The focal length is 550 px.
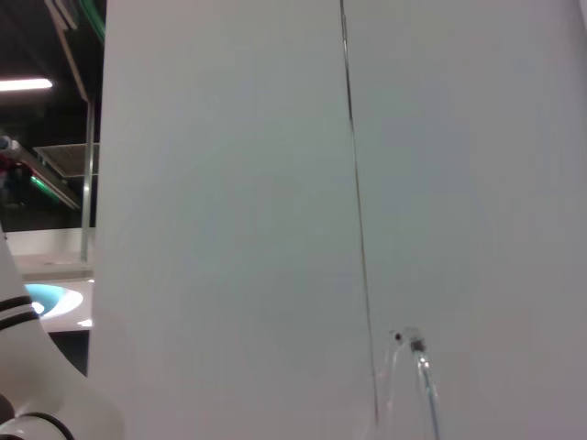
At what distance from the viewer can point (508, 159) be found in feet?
2.757

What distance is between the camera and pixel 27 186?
11.713 feet

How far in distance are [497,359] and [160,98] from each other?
26.41 inches

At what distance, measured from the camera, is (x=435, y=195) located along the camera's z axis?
835 mm

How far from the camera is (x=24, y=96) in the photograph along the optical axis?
3468mm

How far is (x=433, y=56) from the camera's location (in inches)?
35.49

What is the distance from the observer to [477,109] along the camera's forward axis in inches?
34.16

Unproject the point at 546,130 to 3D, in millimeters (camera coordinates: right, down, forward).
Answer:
(372, -138, 846)

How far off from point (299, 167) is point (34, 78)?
10.009 feet

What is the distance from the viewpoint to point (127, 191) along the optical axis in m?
0.890

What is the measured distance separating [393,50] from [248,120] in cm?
26.3

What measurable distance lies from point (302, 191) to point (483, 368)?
0.362 metres

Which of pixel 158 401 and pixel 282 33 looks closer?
pixel 158 401

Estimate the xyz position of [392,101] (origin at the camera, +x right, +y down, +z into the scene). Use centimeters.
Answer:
(14.7, -19.2, 88.8)

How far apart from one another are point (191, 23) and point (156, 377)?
1.994 ft

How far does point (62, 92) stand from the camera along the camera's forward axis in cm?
356.0

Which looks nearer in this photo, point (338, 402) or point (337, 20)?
point (338, 402)

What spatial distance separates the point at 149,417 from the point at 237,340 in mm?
153

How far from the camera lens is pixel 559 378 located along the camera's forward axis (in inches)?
29.11

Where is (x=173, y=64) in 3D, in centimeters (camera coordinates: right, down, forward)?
(-21.9, -27.3, 97.1)
